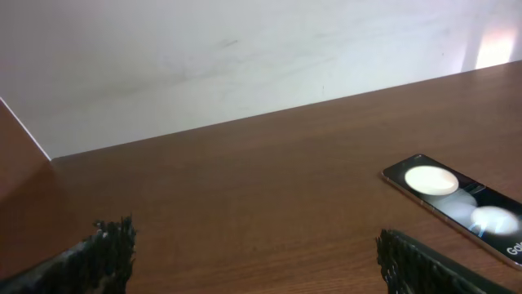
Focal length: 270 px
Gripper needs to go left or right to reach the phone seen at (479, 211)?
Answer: right
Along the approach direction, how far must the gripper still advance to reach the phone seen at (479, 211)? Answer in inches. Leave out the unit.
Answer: 5.8
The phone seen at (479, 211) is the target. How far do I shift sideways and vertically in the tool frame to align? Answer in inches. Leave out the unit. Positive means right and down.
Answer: [9.0, 4.3]
